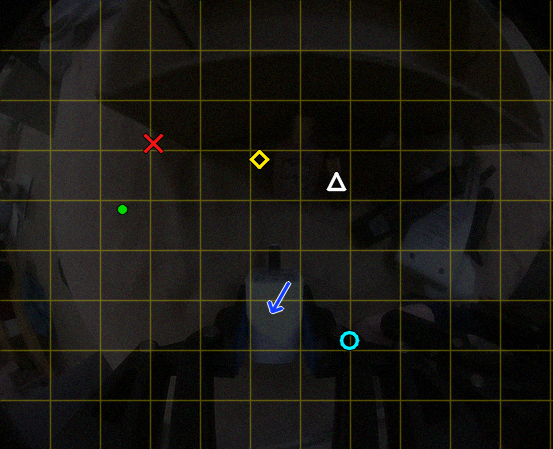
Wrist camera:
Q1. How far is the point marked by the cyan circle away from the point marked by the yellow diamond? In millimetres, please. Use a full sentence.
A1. The distance of the point marked by the cyan circle from the point marked by the yellow diamond is about 121 millimeters.

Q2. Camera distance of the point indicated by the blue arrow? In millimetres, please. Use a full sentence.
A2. In camera coordinates, the point indicated by the blue arrow has a depth of 88 millimeters.

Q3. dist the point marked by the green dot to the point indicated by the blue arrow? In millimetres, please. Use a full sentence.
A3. The segment joining the point marked by the green dot and the point indicated by the blue arrow has a length of 137 millimeters.

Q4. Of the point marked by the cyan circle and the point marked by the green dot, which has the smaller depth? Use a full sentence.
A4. When the point marked by the cyan circle and the point marked by the green dot are compared by distance to the camera, the closer is the point marked by the cyan circle.

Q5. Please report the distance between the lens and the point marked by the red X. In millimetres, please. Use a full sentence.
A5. The depth of the point marked by the red X is 136 millimeters.

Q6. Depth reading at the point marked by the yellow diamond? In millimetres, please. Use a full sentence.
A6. The point marked by the yellow diamond lies at roughly 139 millimeters from the camera.

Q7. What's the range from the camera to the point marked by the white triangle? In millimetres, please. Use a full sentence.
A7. In this image, the depth of the point marked by the white triangle is roughly 122 millimeters.

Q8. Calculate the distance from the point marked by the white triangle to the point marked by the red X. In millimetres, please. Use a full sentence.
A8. The 3D distance between the point marked by the white triangle and the point marked by the red X comes to 138 millimeters.

